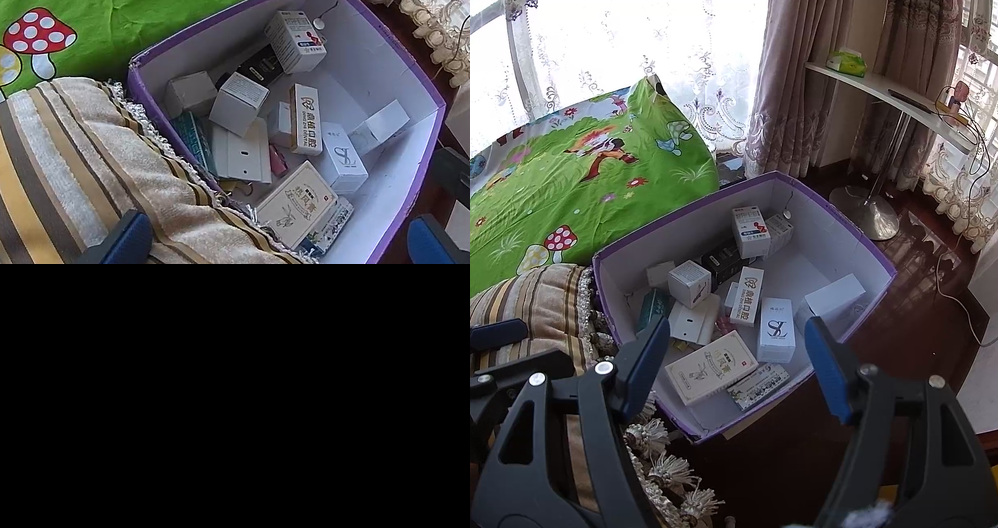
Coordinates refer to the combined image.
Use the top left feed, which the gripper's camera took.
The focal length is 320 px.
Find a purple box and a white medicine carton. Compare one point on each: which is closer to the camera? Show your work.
Purple box: pixel (202, 30), depth ≈ 26.5 cm
White medicine carton: pixel (297, 40), depth ≈ 35.2 cm
Comparison: 26.5 < 35.2
Closer to the camera: purple box
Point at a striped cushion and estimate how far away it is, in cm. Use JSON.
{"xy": [129, 179], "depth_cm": 11.8}
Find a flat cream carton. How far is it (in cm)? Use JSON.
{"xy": [297, 205], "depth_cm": 29.1}
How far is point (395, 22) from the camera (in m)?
1.63
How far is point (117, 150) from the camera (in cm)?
13.0
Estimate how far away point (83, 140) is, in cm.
12.2
